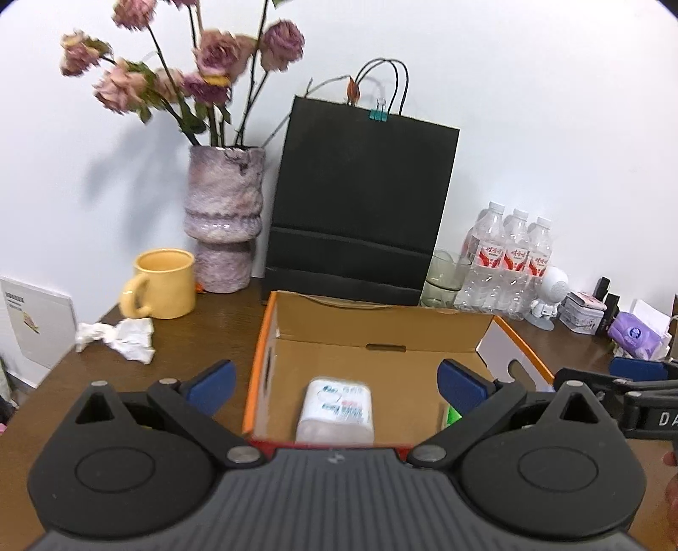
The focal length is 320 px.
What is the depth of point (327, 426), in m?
0.24
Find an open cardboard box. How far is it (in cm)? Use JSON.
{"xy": [381, 335], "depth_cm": 43.0}
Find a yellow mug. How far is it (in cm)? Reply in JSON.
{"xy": [163, 283], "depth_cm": 38.6}
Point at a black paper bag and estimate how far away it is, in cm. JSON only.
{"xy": [360, 204], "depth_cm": 45.5}
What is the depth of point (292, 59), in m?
0.33
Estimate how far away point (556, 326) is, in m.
0.61
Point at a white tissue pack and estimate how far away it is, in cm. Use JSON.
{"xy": [336, 409], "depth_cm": 26.2}
